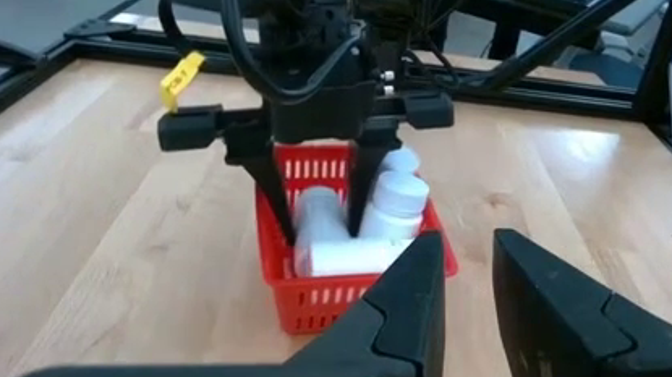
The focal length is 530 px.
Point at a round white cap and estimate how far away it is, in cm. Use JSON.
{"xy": [402, 190], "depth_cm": 34.4}
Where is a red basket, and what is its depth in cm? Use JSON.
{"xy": [311, 300], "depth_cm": 31.2}
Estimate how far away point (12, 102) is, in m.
0.509
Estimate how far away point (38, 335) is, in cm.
29.8
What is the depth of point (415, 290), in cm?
7.7
